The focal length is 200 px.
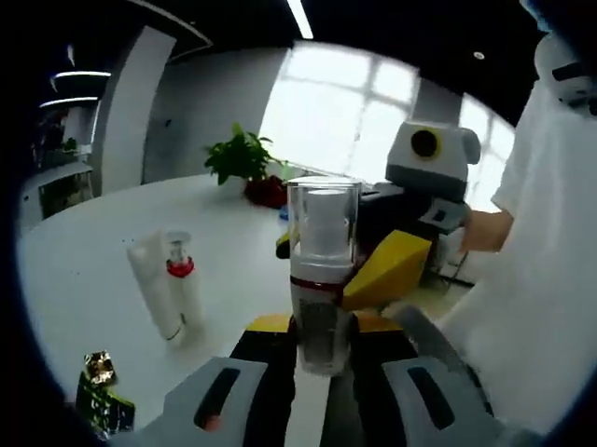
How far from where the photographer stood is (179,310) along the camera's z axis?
0.222 metres

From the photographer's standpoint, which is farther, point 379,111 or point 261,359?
point 379,111

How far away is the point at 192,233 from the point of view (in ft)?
1.750

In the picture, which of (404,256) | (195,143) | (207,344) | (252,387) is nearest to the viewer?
(252,387)

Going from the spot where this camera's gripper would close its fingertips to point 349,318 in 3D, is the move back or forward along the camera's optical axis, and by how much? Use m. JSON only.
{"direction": "back", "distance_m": 0.043}

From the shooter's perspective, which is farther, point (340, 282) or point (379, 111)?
point (379, 111)

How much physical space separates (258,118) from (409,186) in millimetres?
2428

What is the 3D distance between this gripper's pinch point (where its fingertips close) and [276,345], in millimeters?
53

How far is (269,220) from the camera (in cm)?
80.2

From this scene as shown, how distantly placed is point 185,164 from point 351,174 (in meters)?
2.287

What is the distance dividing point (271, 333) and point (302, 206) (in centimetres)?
6.1

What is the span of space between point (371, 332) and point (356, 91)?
8.223 feet

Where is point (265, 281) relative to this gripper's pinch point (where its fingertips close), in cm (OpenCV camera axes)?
(-11.9, 7.0, 31.3)

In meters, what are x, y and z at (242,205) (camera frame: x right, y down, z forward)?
(-0.356, -0.116, 0.892)

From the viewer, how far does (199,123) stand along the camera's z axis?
2.035 meters

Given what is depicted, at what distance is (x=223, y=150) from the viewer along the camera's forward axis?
84.1 centimetres

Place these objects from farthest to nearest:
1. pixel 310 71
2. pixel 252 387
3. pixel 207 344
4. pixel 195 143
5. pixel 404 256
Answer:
1. pixel 195 143
2. pixel 310 71
3. pixel 207 344
4. pixel 404 256
5. pixel 252 387

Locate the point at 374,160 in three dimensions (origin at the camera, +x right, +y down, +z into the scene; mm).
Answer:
(663, -806, 2141)

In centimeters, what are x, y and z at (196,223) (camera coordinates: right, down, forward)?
(-42.0, -2.0, 59.2)

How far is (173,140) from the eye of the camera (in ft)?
6.851

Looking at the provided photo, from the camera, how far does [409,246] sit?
78 millimetres

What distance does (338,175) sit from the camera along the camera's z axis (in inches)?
88.32

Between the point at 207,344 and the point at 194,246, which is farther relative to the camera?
the point at 194,246

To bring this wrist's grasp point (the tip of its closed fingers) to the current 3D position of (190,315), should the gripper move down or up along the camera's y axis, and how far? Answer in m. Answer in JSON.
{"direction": "down", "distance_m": 0.080}

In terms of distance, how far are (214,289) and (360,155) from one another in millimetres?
2156

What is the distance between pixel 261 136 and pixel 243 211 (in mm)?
1719

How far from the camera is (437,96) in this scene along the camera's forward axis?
171.3 centimetres
